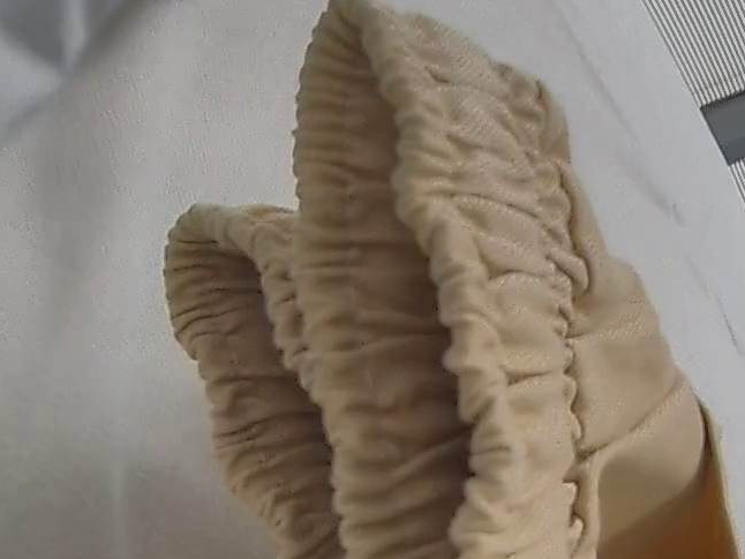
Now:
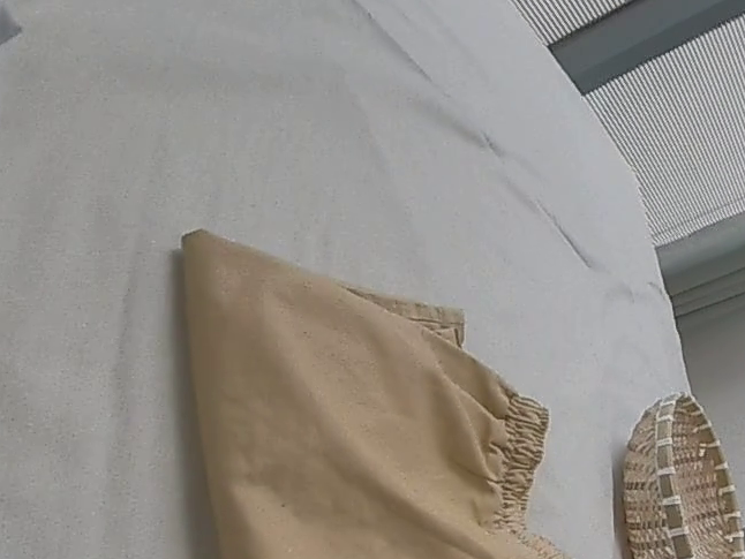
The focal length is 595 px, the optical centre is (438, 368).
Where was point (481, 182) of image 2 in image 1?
[667, 255]
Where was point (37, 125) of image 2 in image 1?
[243, 103]
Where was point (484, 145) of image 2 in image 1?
[668, 213]
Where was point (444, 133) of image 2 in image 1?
[639, 194]
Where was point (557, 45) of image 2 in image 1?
[704, 110]
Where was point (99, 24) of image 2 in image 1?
out of view
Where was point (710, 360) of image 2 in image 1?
out of view
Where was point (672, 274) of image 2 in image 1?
out of view
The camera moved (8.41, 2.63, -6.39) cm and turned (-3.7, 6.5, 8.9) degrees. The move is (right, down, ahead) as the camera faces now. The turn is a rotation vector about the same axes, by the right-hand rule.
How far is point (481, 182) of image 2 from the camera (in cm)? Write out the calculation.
Same point in image 1: (667, 255)
Lens distortion: too large to triangulate
Estimated depth ≈ 59.0 cm
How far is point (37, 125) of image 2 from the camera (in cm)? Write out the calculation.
Same point in image 1: (243, 103)
Lens distortion: too large to triangulate
Estimated depth ≈ 21.7 cm
